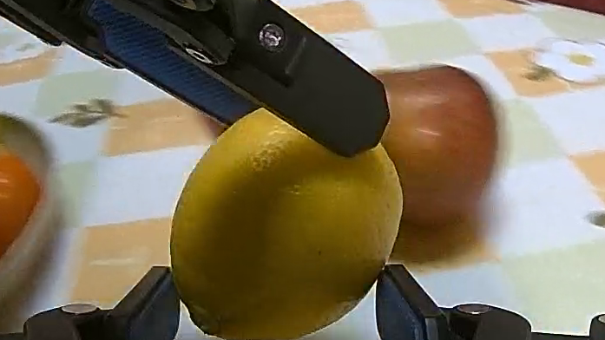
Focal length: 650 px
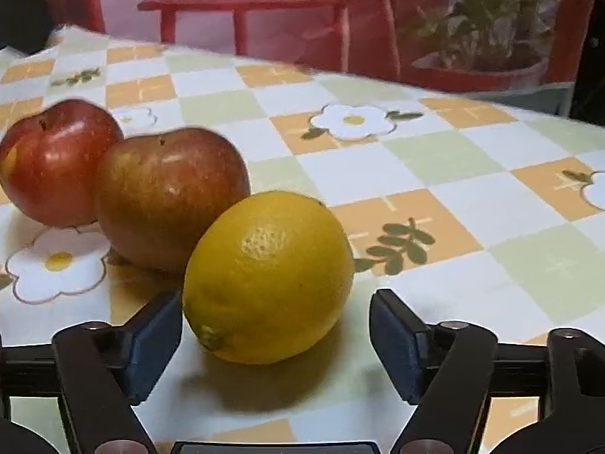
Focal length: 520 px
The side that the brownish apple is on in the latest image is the left.
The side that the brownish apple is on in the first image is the right.
